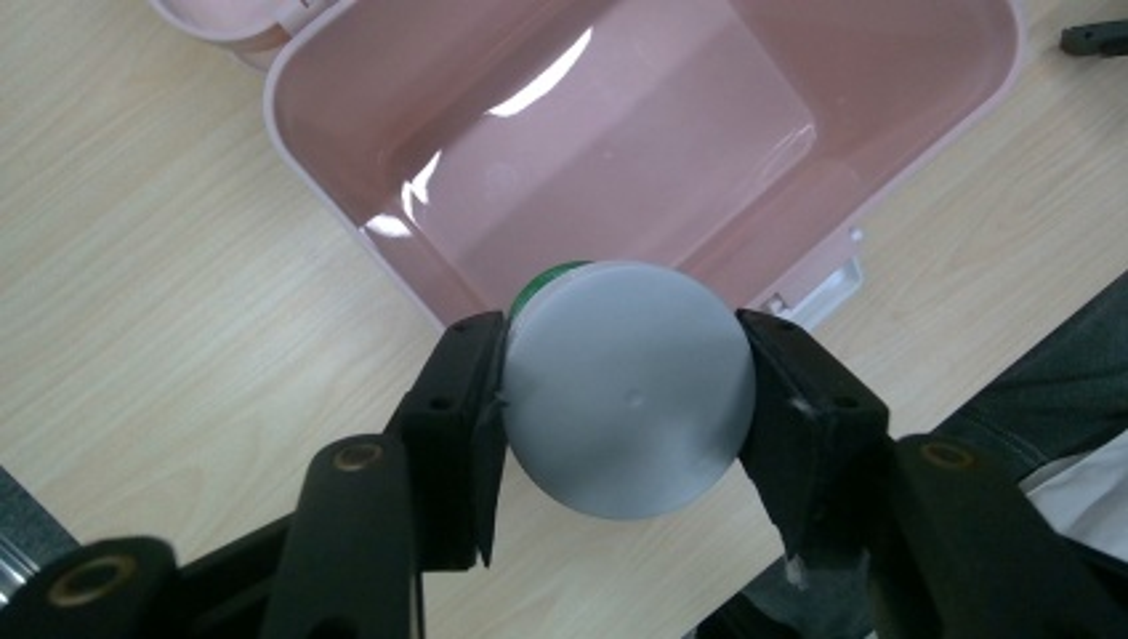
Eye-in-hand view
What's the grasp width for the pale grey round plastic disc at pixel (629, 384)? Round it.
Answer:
Looks like 4 cm.
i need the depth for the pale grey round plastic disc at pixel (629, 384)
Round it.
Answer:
9 cm from the camera.
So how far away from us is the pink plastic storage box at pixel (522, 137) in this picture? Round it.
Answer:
Roughly 30 cm.
